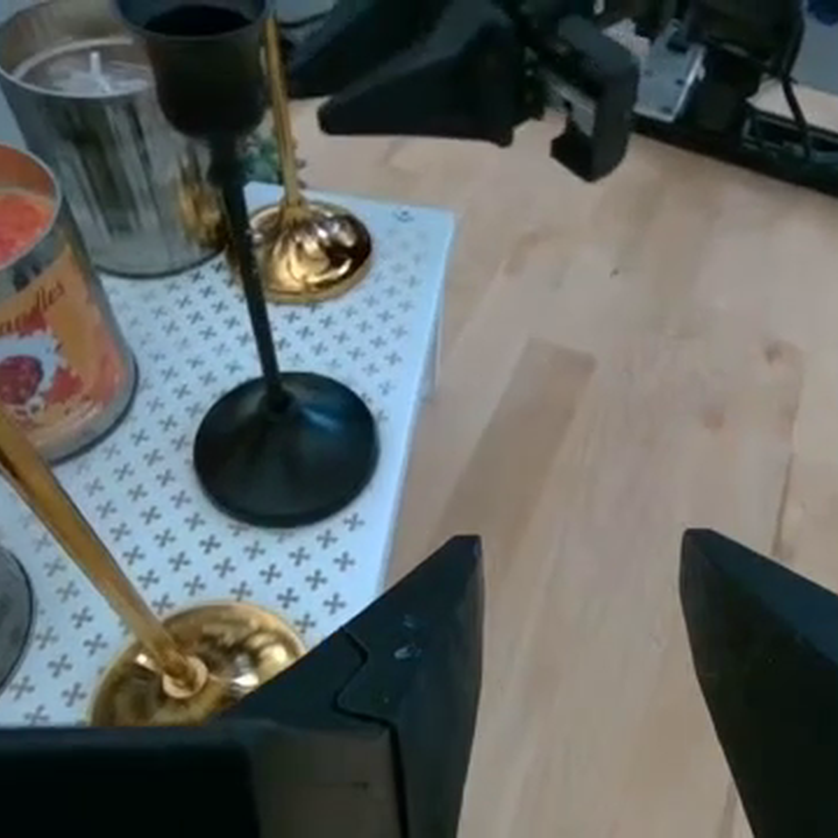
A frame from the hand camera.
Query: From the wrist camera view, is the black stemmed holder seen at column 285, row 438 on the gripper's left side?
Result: Yes.
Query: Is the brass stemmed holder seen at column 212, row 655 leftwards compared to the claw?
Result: Yes.
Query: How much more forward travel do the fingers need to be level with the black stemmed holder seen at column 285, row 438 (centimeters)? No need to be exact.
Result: 15 centimetres.
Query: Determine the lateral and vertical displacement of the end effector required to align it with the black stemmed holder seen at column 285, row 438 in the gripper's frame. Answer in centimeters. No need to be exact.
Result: Left by 9 centimetres, then down by 4 centimetres.
